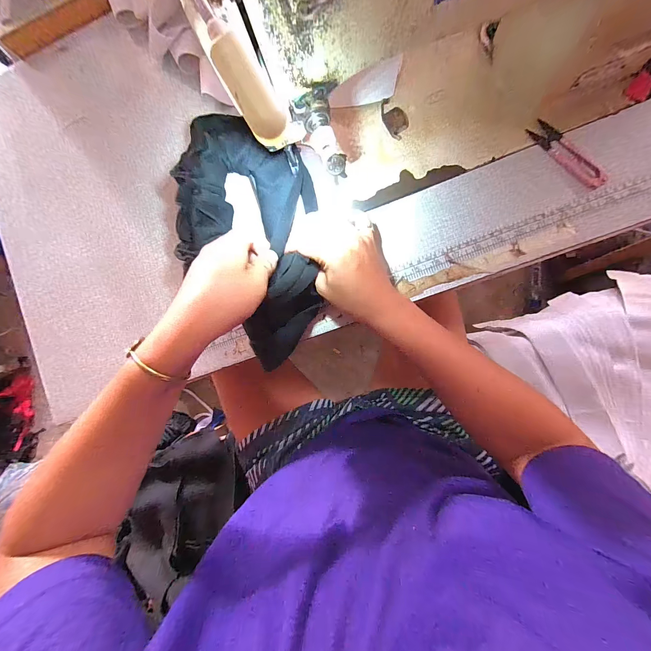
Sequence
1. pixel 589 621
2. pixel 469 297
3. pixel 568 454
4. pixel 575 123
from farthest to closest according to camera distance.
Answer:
1. pixel 469 297
2. pixel 575 123
3. pixel 568 454
4. pixel 589 621

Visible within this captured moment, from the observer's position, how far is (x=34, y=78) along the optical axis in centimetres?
42.5

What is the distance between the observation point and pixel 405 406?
1.508 ft

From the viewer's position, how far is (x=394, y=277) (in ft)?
1.179

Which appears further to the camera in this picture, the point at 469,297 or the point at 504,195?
the point at 469,297

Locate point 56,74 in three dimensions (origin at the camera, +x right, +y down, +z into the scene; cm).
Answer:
(-39.2, -36.5, 42.1)

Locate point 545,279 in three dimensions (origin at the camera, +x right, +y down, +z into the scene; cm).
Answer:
(78.2, -16.3, 102.9)

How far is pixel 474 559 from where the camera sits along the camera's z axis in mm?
208

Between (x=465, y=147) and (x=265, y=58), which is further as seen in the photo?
(x=465, y=147)

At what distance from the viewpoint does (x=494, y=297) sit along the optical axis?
1.026m

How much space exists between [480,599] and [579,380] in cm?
48.9

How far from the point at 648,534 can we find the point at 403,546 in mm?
161

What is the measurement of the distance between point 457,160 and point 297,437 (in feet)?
1.496

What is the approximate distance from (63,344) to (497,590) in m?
0.564

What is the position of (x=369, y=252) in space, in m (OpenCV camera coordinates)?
(0.045, -0.074, 0.296)

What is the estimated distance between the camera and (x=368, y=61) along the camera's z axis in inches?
8.46

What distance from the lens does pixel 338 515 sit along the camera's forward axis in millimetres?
298

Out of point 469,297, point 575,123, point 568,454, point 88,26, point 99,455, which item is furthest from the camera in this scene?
point 469,297

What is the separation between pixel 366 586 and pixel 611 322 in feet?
2.011

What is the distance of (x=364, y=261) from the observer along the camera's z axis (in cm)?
28.7

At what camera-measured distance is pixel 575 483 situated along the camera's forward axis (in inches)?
9.28

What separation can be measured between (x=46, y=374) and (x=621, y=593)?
63.7cm

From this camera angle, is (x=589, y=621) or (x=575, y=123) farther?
(x=575, y=123)
